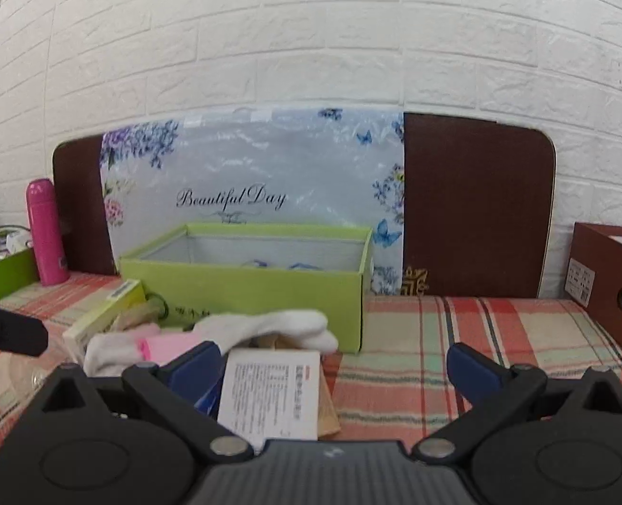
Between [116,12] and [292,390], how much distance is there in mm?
674

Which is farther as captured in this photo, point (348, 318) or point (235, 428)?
point (348, 318)

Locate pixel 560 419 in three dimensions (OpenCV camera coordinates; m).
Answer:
(0.051, 0.034, 0.053)

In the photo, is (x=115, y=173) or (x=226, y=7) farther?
(x=115, y=173)

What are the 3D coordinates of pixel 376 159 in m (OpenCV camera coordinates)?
(0.083, -0.120, 0.438)

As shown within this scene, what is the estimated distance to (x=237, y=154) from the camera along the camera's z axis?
0.471 m

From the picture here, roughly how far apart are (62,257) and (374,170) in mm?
583

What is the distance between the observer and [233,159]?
0.474m

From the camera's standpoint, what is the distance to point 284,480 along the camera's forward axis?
0.048 meters

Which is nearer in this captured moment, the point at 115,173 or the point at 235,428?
the point at 235,428

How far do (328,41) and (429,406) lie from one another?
456 mm

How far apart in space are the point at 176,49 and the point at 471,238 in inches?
20.69

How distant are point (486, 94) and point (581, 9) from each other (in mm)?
245

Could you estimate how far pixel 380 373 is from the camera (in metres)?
0.316

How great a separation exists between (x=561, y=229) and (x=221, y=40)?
580 millimetres

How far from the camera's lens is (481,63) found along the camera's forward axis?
390 millimetres

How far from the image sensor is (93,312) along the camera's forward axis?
11.78 inches

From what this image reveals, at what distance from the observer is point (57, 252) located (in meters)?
0.546

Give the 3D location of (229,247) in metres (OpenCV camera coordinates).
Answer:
(-0.119, -0.007, 0.509)

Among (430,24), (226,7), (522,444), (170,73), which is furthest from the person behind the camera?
(170,73)

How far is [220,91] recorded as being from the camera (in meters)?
0.474

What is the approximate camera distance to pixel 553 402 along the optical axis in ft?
0.228

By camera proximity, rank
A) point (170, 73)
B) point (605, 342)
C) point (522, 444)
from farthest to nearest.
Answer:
1. point (170, 73)
2. point (605, 342)
3. point (522, 444)
